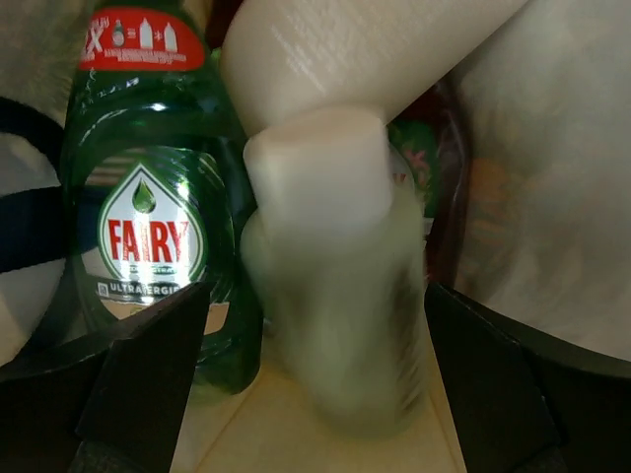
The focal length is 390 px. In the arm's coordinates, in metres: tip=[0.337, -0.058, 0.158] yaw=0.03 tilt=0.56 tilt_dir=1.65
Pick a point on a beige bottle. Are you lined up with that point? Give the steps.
Beige bottle: pixel (331, 248)
Spot straight below the gripper: (314, 290)
Error right in the image: about 0.008 m
Error up in the image: about 0.018 m
Image right, in the arm's axes = (cos(yaw), sin(yaw)) = (cos(0.03), sin(0.03)) = (1.000, 0.030)
Image up, in the arm's axes = (-sin(yaw), cos(yaw)) = (-0.030, 1.000)
Move = error right * image right + error up * image up = 0.008 * (1.000, 0.030) + 0.018 * (-0.030, 1.000) = (0.007, 0.018) m
New position = tip + move = (0.337, -0.058) + (0.007, 0.018) = (0.344, -0.040) m
Length of the move = sqrt(0.007^2 + 0.018^2) = 0.019 m
Lined up (within 0.02 m)? 0.019 < 0.02, so yes
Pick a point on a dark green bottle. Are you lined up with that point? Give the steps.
Dark green bottle: pixel (161, 204)
Spot straight below the gripper: (314, 290)
Error right in the image: about -0.060 m
Error up in the image: about 0.032 m
Image right, in the arm's axes = (cos(yaw), sin(yaw)) = (cos(0.03), sin(0.03)) = (1.000, 0.030)
Image up, in the arm's axes = (-sin(yaw), cos(yaw)) = (-0.030, 1.000)
Move = error right * image right + error up * image up = -0.060 * (1.000, 0.030) + 0.032 * (-0.030, 1.000) = (-0.061, 0.030) m
New position = tip + move = (0.337, -0.058) + (-0.061, 0.030) = (0.276, -0.028) m
Length of the move = sqrt((-0.061)^2 + 0.030^2) = 0.068 m
Lined up (within 0.02 m)? 0.068 >= 0.02, so no
